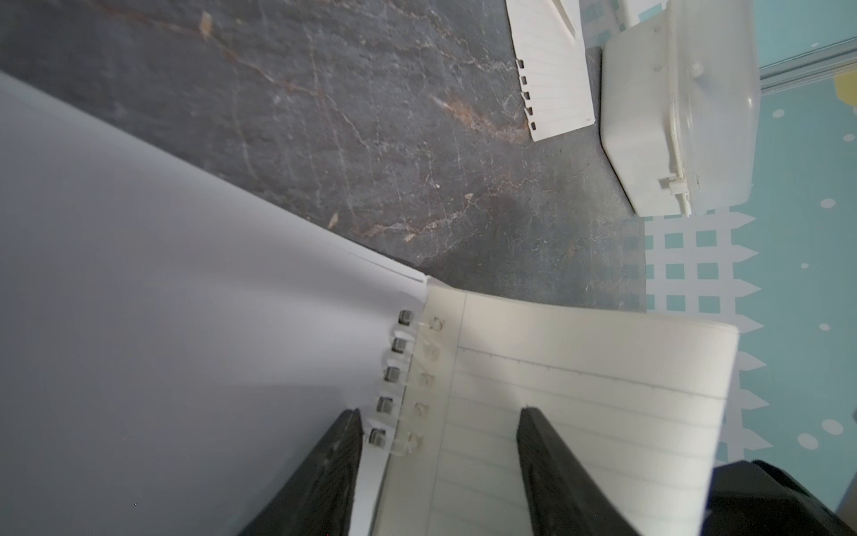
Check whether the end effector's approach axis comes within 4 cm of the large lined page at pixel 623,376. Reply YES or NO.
NO
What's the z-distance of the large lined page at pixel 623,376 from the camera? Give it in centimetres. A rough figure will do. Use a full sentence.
Seen from the camera, the large lined page at pixel 623,376 lies at a depth of 9 cm.
